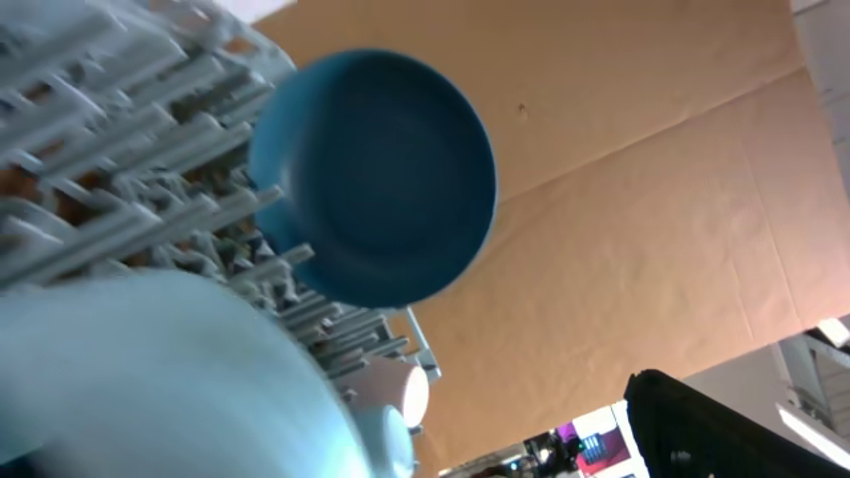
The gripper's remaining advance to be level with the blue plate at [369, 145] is 29.7 centimeters.
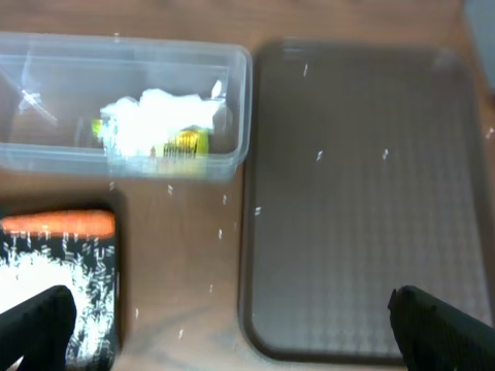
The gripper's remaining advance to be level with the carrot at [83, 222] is 24.1 centimeters.
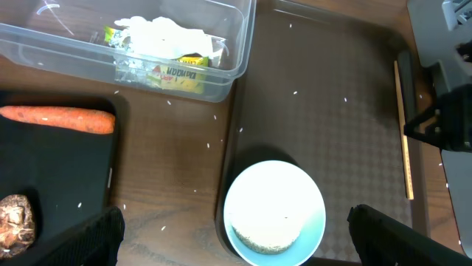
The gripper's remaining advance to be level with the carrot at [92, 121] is 18.6 centimeters.
